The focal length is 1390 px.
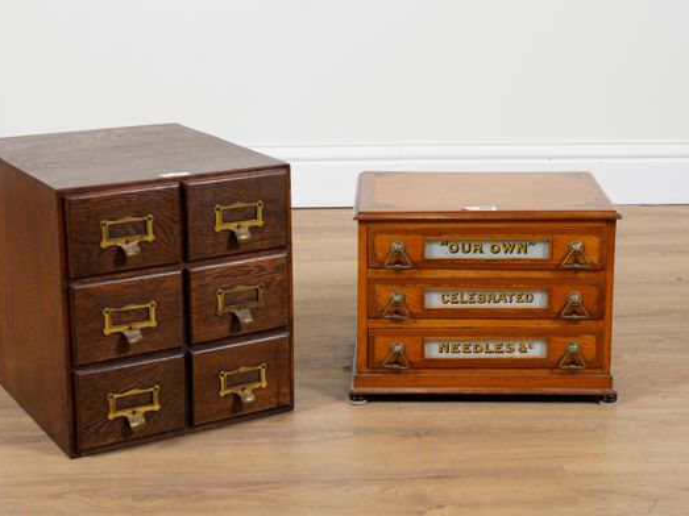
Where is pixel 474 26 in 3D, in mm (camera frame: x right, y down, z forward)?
(451, -800, 4811)

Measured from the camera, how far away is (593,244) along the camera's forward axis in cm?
289

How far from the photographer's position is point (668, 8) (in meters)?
4.84

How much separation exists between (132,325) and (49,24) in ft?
7.76

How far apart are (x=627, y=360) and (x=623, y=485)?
0.73 meters

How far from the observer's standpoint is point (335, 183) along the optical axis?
491cm

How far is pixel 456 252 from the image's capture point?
291 cm

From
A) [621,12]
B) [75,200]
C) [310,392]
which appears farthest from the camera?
[621,12]

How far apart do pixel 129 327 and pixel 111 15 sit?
2.33 meters

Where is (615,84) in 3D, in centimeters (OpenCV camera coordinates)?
(95, -61, 488)

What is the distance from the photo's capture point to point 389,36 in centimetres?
481

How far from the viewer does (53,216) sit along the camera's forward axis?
2.55 metres

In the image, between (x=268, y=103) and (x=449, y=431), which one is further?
(x=268, y=103)

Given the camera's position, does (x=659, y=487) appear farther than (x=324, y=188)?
No

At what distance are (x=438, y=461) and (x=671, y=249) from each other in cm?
187

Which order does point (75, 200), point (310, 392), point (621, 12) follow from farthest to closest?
point (621, 12)
point (310, 392)
point (75, 200)

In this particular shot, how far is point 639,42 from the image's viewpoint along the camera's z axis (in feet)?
15.9

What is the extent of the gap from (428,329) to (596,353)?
1.18ft

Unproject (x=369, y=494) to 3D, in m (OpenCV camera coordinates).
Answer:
(0.05, 0.43, 2.52)

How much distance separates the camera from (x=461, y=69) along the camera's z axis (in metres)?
4.85

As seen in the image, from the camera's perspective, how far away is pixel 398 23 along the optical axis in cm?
481

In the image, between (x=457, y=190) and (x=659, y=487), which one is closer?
(x=659, y=487)

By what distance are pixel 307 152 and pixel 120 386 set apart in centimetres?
230
